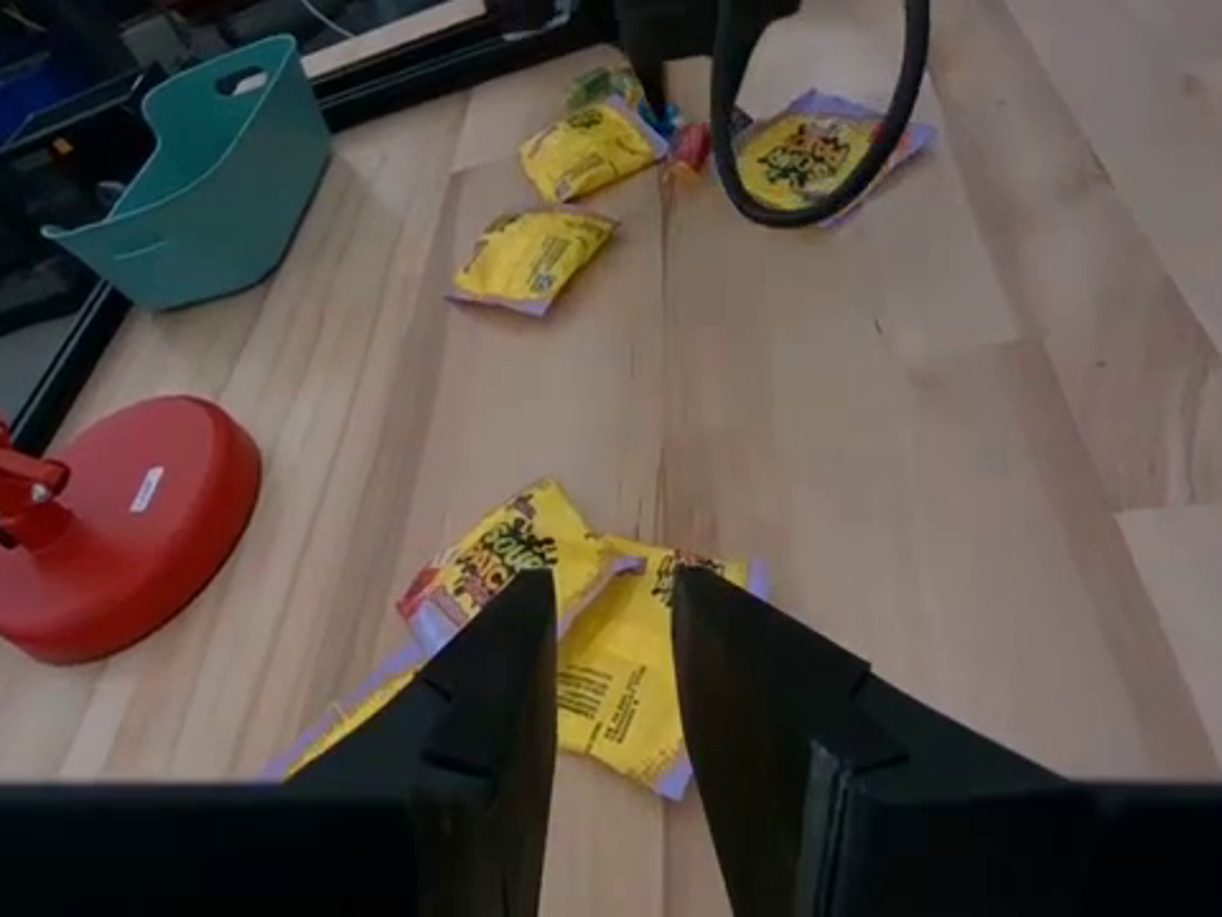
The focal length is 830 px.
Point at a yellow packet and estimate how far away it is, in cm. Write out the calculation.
Location: (599, 143)
Endpoints: (530, 178), (642, 122)
Span in pixels = sqrt((642 - 530)^2 + (178 - 122)^2) = 125 px
Physical span: about 7.1 cm
Distance from the camera = focal length * physical span / span in pixels = 830 * 7.1 / 125 = 47.1 cm
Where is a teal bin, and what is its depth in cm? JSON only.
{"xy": [192, 238], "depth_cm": 50.0}
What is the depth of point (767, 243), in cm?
38.2
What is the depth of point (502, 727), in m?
0.065
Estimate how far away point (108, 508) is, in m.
0.393
